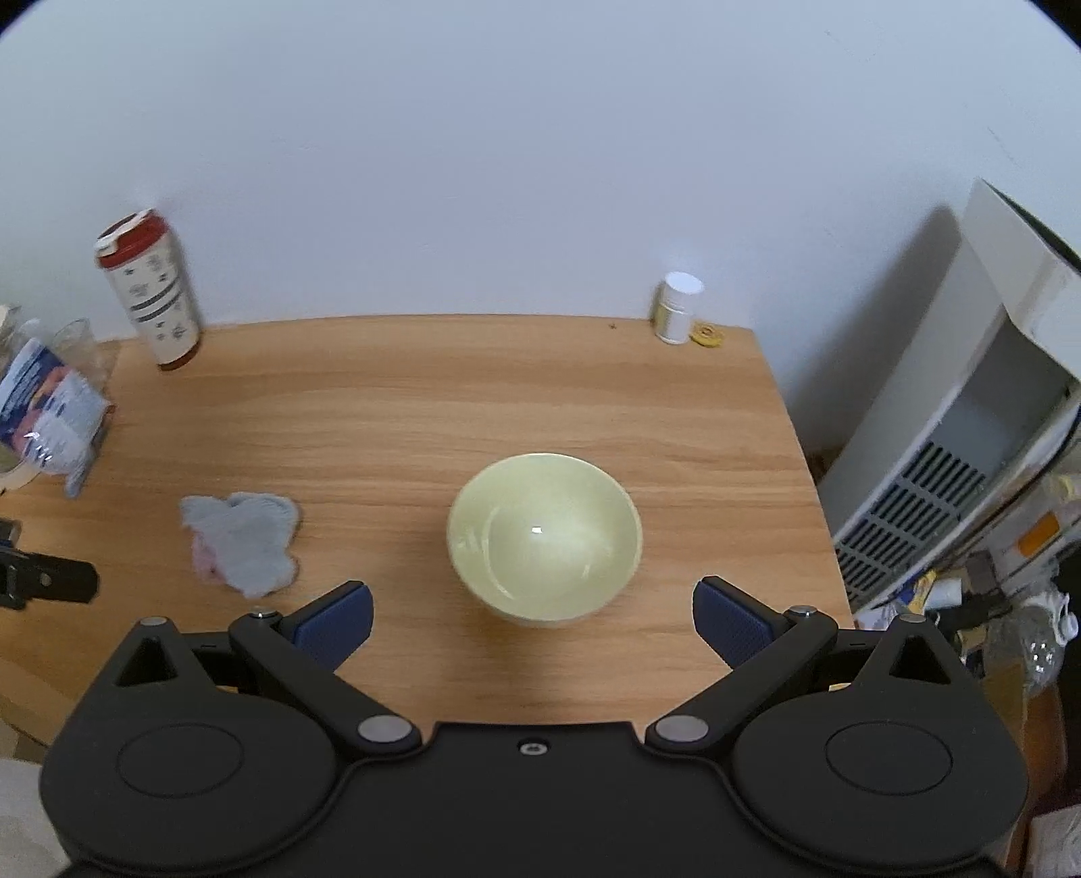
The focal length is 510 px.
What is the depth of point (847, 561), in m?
0.513
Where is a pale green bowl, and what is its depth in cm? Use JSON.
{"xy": [542, 531], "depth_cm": 34.6}
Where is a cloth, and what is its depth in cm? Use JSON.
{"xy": [242, 541], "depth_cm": 31.5}
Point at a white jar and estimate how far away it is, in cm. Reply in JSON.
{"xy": [673, 315], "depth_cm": 48.4}
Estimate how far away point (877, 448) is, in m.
0.454
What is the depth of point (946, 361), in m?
0.331
